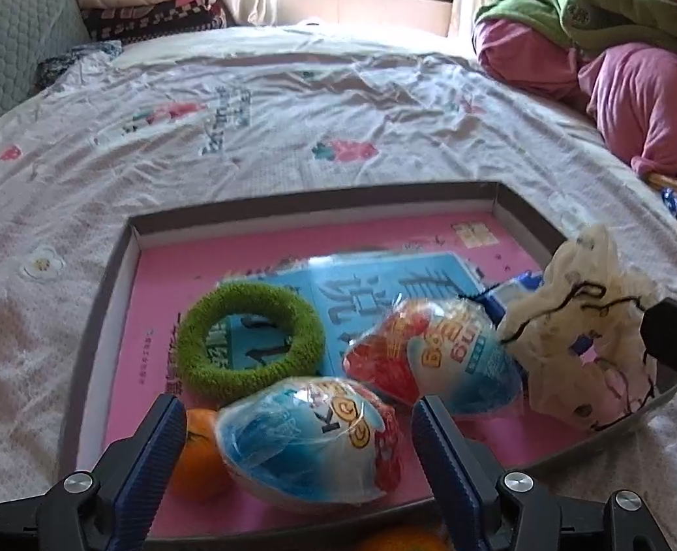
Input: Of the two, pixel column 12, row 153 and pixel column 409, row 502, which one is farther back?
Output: pixel column 12, row 153
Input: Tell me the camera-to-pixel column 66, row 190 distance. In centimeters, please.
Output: 33.2 centimeters
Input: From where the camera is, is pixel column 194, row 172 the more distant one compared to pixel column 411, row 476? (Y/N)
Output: Y
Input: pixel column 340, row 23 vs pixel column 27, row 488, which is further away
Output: pixel column 340, row 23
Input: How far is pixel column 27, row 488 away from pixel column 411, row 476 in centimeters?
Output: 18.3 centimeters
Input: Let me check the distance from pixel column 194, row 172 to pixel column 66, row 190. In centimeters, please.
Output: 13.6 centimeters
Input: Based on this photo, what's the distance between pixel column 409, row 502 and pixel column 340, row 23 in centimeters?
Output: 296.8 centimeters
